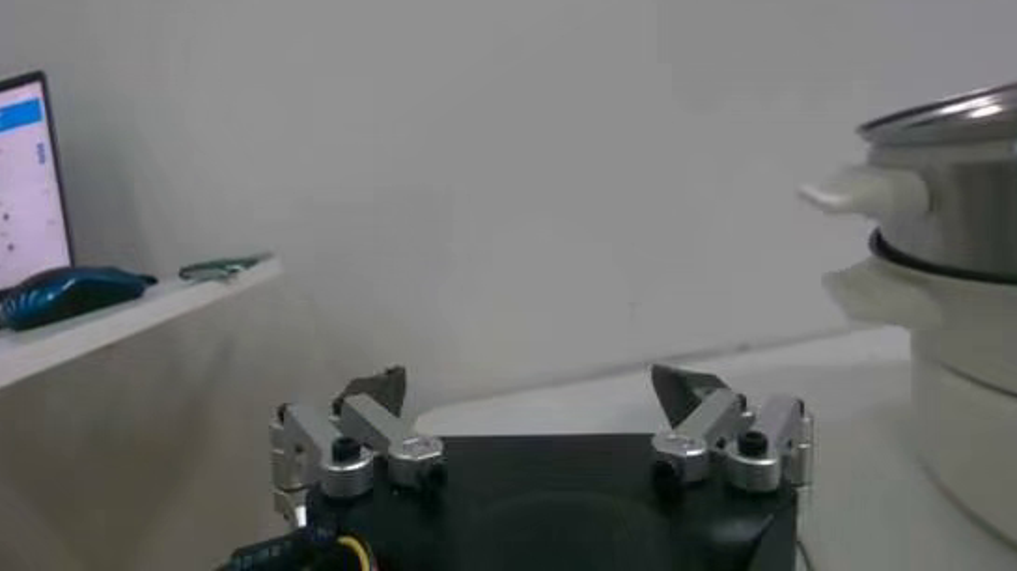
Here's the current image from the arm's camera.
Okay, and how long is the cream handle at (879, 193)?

66 mm

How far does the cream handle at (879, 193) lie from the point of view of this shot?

314 mm

